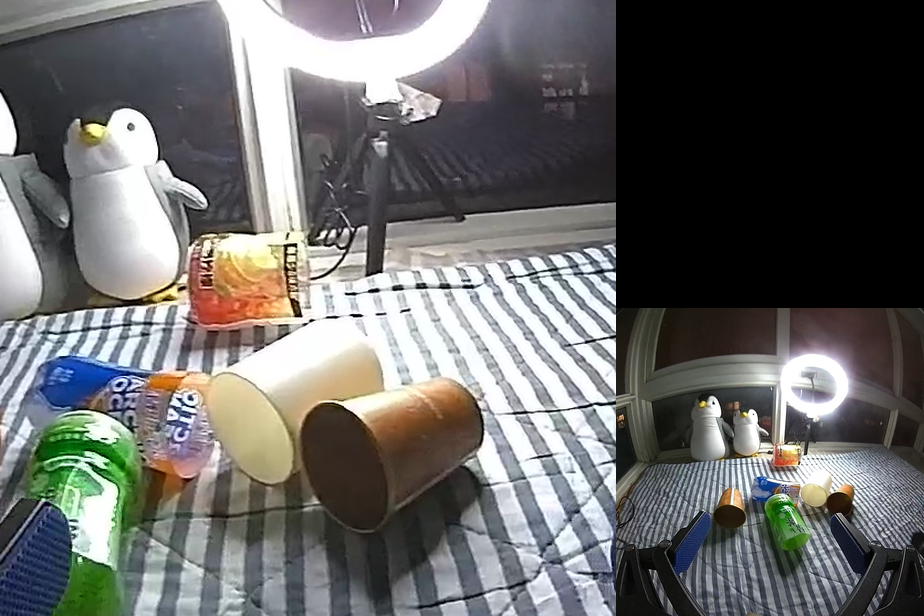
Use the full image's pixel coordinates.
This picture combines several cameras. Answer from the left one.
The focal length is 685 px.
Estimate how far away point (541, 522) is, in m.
0.33
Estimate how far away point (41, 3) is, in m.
0.62
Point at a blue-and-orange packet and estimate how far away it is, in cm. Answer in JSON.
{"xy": [141, 413], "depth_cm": 38.0}
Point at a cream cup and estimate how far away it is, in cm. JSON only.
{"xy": [293, 397], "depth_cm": 36.6}
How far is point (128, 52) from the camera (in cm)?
69.3
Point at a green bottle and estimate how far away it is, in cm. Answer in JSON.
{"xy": [87, 512], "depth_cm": 29.6}
